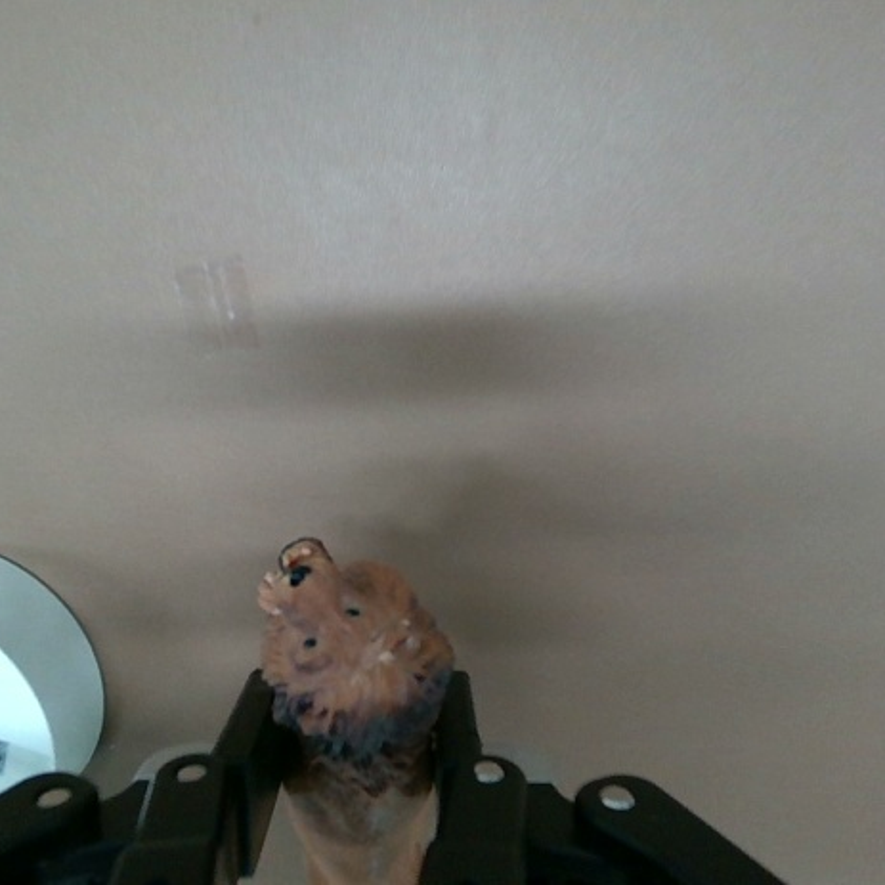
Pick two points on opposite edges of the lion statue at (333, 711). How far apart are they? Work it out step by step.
Physical span ≈ 3.2 cm
Endpoints: (274, 711), (440, 711)
Span in the image = 440 − 274 = 166 px
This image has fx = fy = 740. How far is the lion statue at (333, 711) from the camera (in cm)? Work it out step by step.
Depth = focal length × physical span ÷ span in the image = 740 × 3.2 ÷ 166 = 14.3 cm
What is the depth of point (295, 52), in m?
0.220
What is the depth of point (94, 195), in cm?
23.2
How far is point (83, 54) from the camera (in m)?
0.222
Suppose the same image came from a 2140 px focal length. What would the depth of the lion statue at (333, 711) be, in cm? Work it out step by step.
Depth = focal length × physical span ÷ span in the image = 2140 × 3.2 ÷ 166 = 41.3 cm
